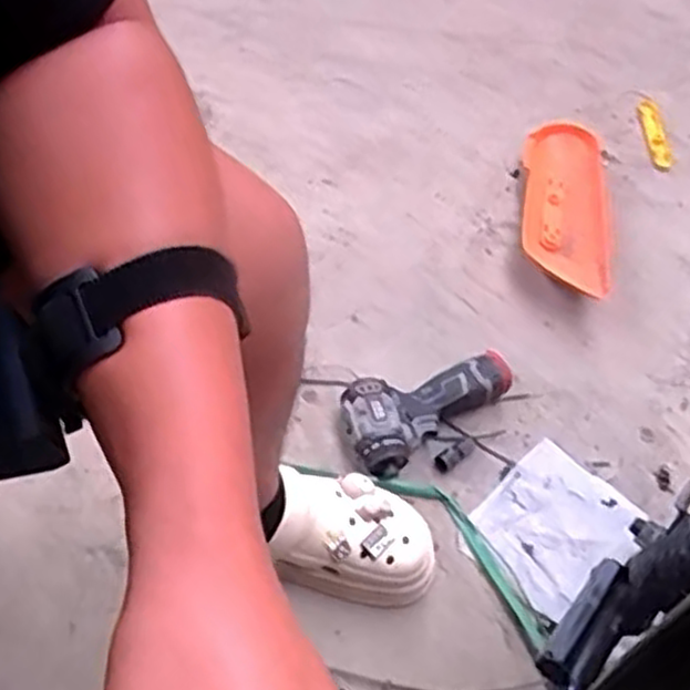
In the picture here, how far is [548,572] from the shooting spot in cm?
90.7

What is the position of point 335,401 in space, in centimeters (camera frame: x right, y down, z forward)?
(-1.2, 6.8, 99.2)

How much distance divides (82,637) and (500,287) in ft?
2.247

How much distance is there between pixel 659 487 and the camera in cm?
99.9

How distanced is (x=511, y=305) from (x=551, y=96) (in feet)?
1.586

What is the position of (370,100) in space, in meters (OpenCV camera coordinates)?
(0.040, -0.392, 1.328)

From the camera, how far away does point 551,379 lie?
1056 millimetres

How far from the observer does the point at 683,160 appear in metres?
1.307

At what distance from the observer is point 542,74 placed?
55.61 inches

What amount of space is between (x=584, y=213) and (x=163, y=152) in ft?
3.156

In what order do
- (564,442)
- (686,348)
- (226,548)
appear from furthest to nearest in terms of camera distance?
(686,348) → (564,442) → (226,548)

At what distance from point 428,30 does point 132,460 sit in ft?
4.151

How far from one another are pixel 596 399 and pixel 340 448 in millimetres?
340

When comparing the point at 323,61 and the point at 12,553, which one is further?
the point at 323,61

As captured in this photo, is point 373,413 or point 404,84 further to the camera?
point 404,84

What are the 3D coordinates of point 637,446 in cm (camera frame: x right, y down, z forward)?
(36.1, 12.6, 102.9)

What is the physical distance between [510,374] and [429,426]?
0.129 metres

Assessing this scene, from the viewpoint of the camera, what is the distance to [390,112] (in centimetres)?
131.2

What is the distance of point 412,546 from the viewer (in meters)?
0.846

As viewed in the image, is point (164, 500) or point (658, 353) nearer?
point (164, 500)

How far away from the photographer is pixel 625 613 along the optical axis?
2.011 feet

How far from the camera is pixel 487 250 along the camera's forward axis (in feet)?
3.835

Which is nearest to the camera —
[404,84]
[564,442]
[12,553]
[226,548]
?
[226,548]
